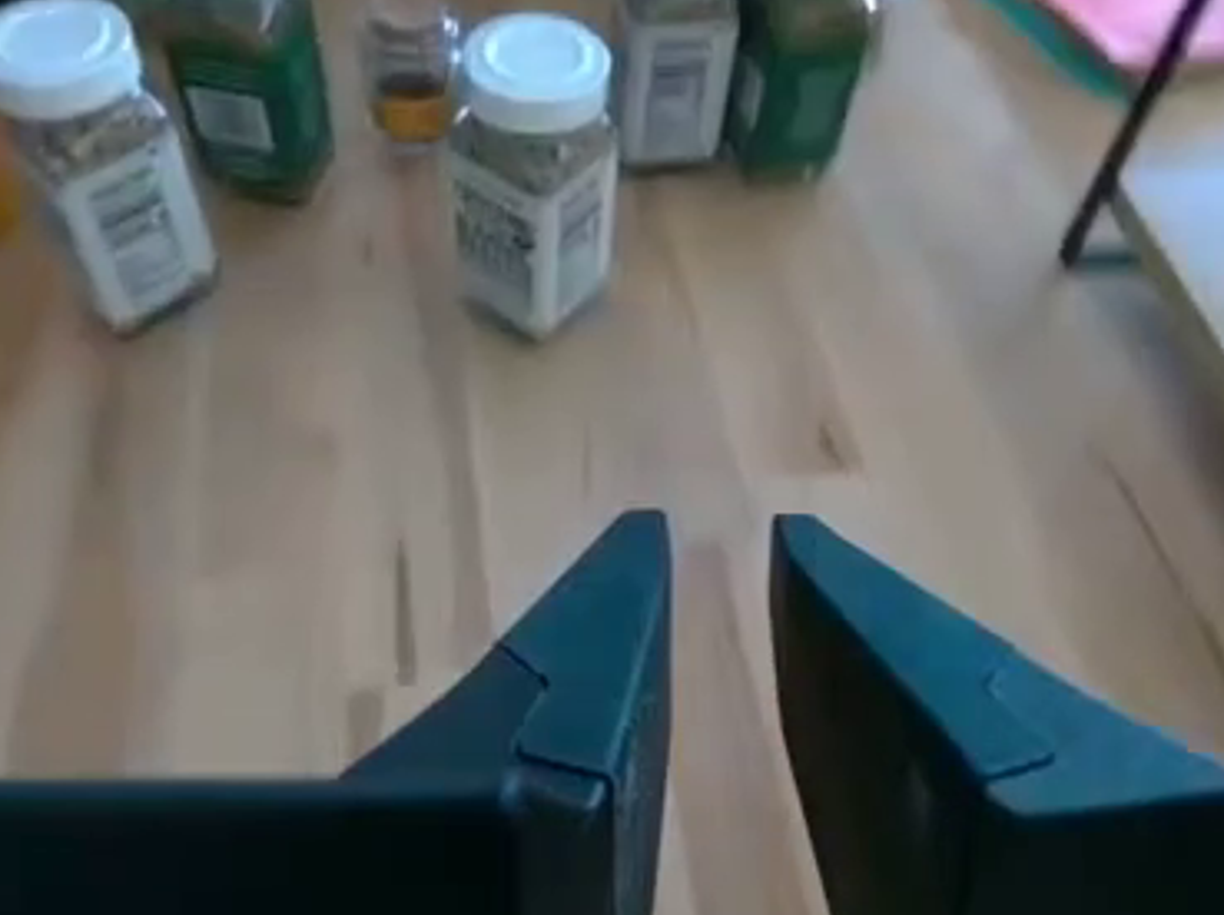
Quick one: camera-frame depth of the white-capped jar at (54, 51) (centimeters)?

31 cm

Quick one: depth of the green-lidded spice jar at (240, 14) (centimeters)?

36 cm

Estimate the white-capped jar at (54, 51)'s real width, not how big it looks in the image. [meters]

0.04 m

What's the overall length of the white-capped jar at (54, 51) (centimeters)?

11 cm

